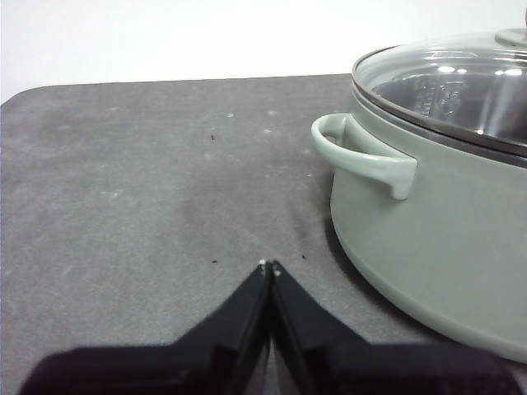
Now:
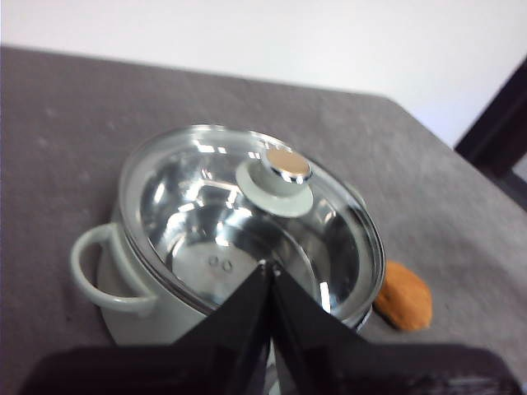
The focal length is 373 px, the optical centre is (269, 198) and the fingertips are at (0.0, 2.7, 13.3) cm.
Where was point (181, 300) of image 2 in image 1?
[460, 150]
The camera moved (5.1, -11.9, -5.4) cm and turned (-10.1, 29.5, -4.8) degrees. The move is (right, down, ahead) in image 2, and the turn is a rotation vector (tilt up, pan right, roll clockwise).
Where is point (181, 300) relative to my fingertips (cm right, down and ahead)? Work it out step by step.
In image 1: (460, 150)
Lens distortion: small
Corrected for the turn = (460, 150) rotated by (10.1, -29.5, 4.8) degrees = (261, 97)
Disparity in y = 97 - 300 = -203 px
Pixels from centre = 97 - 198 = -101 px
Depth = (focal length · move down - pixels from centre · move ahead) / disparity = (373 · (-11.9) - (-101) · (-5.4)) / (-203) = (-4438.7 - 545.4) / (-203) = -4984.1 / (-203) = 24.6 cm
Right of the camera = (x - centre x) · depth / focal length = (181 - 269) · 24.6 / 373 = -5.8 cm
Down from the camera = (y - centre y) · depth / focal length = (300 - 198) · 24.6 / 373 = 6.7 cm
From the fingertips = (right, down, depth) - fingertips = (-5.8, 6.7, 24.6) - (0.0, 2.7, 13.3) = (-5.8, 4.0, 11.3) cm
Between the fingers? no
